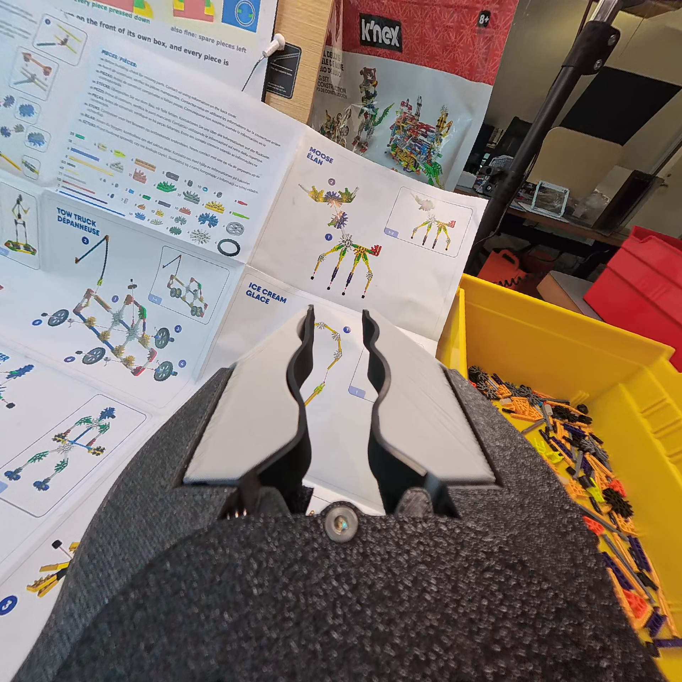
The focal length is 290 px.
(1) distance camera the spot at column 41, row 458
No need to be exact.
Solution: Roughly 18 cm.
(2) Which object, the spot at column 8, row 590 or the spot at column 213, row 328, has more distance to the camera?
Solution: The spot at column 213, row 328.
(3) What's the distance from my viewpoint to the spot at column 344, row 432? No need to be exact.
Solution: Roughly 22 cm.
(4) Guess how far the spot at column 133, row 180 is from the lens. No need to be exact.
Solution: Roughly 25 cm.
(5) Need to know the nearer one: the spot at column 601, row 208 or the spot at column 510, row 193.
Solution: The spot at column 510, row 193.
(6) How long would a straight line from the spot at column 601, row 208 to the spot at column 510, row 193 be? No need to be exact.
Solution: Roughly 155 cm.
